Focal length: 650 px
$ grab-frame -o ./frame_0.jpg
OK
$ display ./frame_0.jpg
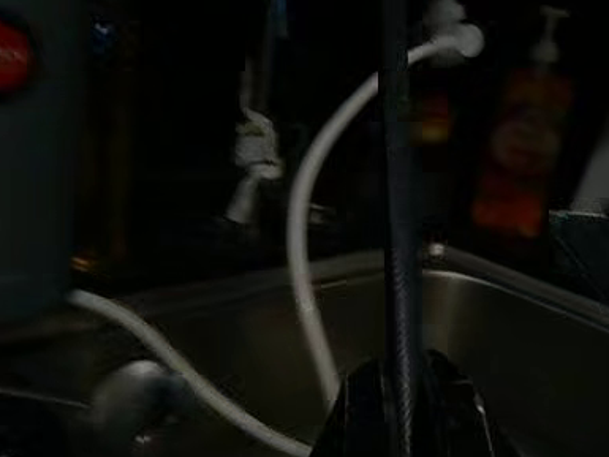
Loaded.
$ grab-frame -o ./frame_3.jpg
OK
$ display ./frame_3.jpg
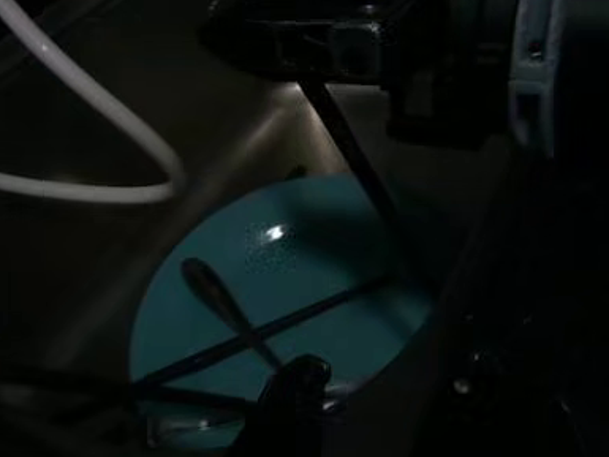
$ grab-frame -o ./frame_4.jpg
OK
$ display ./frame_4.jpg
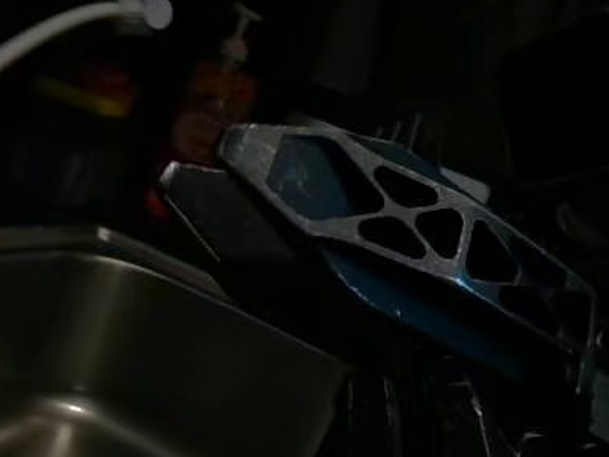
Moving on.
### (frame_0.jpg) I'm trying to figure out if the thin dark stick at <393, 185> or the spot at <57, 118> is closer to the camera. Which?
the thin dark stick at <393, 185>

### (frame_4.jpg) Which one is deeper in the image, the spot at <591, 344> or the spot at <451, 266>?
the spot at <591, 344>

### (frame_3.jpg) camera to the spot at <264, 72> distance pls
about 18.8 centimeters

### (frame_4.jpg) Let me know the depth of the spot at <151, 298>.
about 65.6 centimeters

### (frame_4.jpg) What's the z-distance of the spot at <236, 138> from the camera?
about 9.8 centimeters

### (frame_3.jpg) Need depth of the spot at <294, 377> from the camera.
about 10.1 centimeters

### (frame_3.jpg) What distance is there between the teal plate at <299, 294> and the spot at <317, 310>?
about 1.9 centimeters

